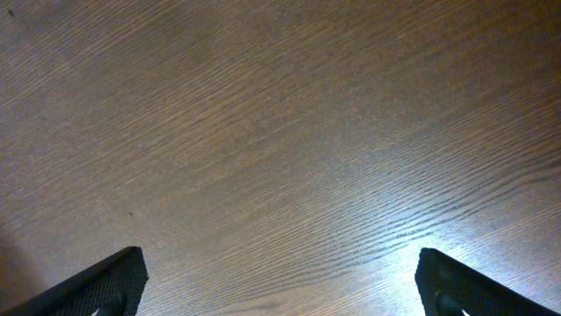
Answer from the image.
**Question:** Report the depth value at the point at (536,300). Roughly is fine. Say it as you would aloud.
**Answer:** ten inches

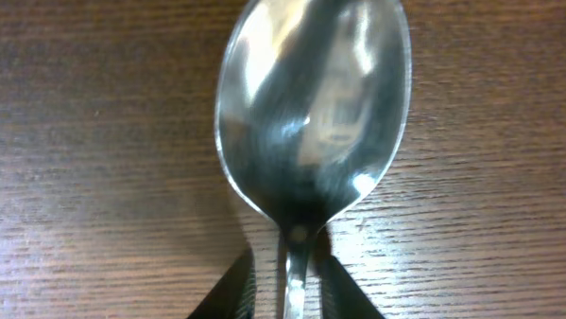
**Question:** Report the depth value at the point at (28,150). Roughly is fine. Say it as you would aloud.
**Answer:** three inches

